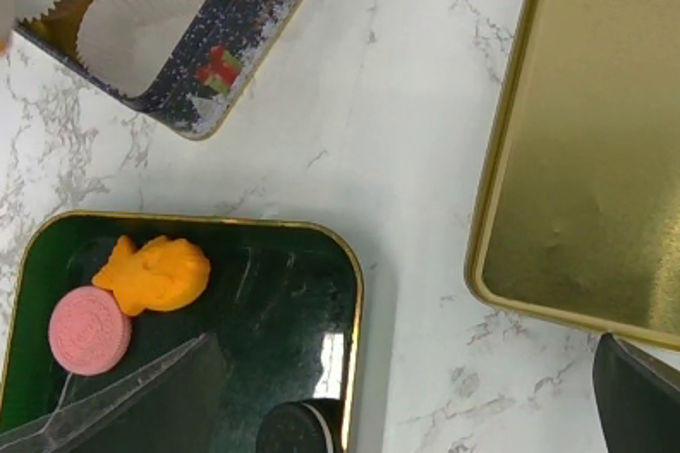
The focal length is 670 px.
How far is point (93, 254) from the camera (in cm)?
34.8
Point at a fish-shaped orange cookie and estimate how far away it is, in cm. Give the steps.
Pixel: (165, 275)
Opposite edges: (151, 241), (151, 309)
Span in the image = 309 - 241 = 68 px
Actual span ~ 3.4 cm
Depth = focal length * actual span / span in the image = 670 * 3.4 / 68 = 33.5 cm
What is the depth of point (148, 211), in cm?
34.9
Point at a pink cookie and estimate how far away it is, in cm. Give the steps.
Pixel: (90, 326)
Opposite edges: (89, 287), (89, 374)
Span in the image = 374 - 287 = 87 px
Actual span ~ 4.4 cm
Depth = focal length * actual span / span in the image = 670 * 4.4 / 87 = 33.9 cm
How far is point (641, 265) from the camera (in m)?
0.281
